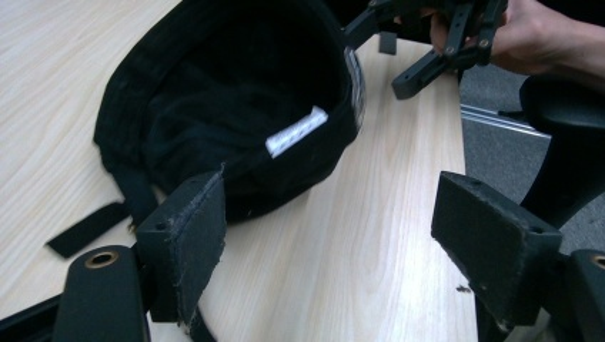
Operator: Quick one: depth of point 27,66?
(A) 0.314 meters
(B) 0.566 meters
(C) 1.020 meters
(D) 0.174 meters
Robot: A
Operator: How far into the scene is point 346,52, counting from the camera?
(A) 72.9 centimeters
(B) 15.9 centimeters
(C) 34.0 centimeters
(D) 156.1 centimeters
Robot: B
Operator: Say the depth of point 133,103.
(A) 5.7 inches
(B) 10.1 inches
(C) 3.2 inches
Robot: B
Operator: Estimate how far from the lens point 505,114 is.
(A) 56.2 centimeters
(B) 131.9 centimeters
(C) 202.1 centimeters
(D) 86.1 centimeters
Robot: B
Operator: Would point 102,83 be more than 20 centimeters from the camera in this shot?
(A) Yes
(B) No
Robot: A
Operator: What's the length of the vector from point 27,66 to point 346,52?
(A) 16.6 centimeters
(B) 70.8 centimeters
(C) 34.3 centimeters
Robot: C
